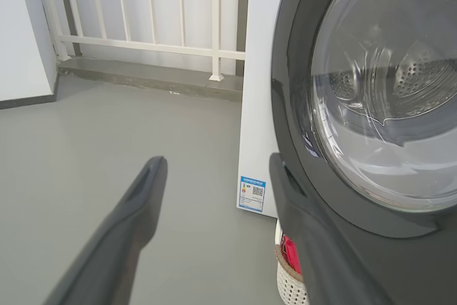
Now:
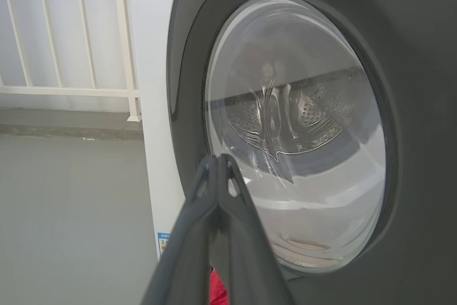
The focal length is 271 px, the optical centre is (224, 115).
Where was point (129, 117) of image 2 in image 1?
[211, 76]
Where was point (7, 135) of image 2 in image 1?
[107, 82]
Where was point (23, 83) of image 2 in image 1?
[123, 37]
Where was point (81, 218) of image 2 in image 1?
[171, 158]
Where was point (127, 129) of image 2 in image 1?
[209, 87]
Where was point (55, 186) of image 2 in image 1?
[148, 129]
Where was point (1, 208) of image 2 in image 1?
[107, 141]
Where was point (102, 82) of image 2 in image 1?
[190, 41]
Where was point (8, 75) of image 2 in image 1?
[111, 29]
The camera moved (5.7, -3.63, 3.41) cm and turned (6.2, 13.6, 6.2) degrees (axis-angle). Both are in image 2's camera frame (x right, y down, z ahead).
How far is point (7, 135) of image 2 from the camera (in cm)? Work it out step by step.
Same point in image 1: (107, 82)
Lens distortion: too large to triangulate
Depth by eye ~ 133.6 cm
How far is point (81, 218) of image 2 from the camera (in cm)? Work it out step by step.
Same point in image 1: (171, 158)
Lens distortion: small
With the camera's turn undone = (171, 158) rotated by (-6.2, -13.6, -6.2) degrees = (105, 203)
Disparity in x = 105 - 81 = 24 px
Pixels from centre = 105 - 224 = -119 px
Depth = (focal length * move right - pixels from centre * move ahead) / disparity = (271 * 5.7 - (-119) * 3.41) / 24 = (1544.7 - (-405.79)) / 24 = 1950.49 / 24 = 81.3 cm
